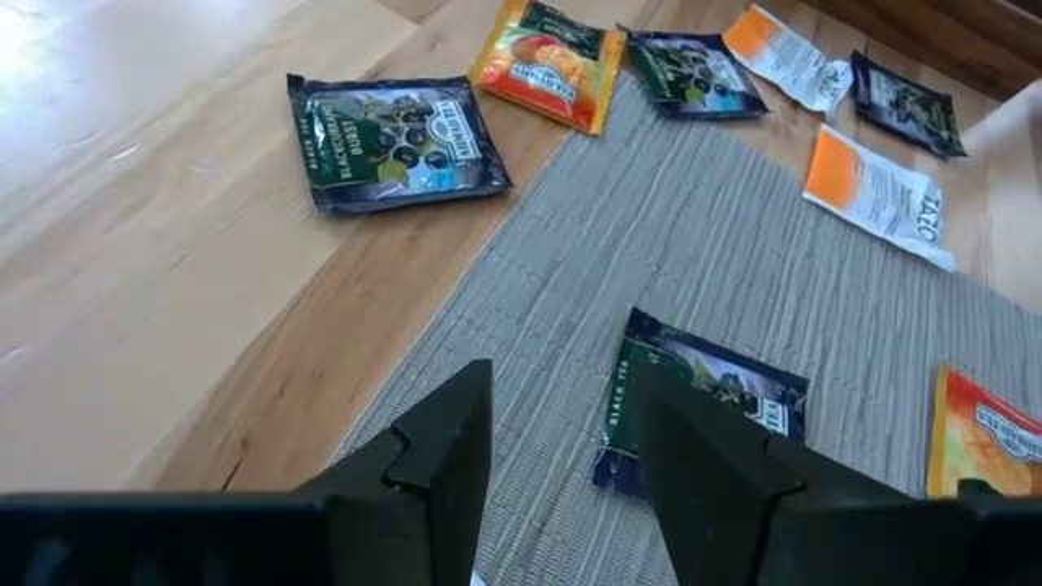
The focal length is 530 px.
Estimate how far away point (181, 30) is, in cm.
20.7
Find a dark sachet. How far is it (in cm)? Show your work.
Pixel: (396, 140)
Opposite edges: (302, 147), (483, 122)
Size in the image = sqrt((483 - 302)^2 + (147 - 122)^2) = 183 px
Physical size: about 7.2 cm
Depth = focal length * physical size / size in the image = 530 * 7.2 / 183 = 20.9 cm
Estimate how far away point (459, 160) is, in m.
0.207
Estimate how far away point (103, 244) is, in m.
0.160
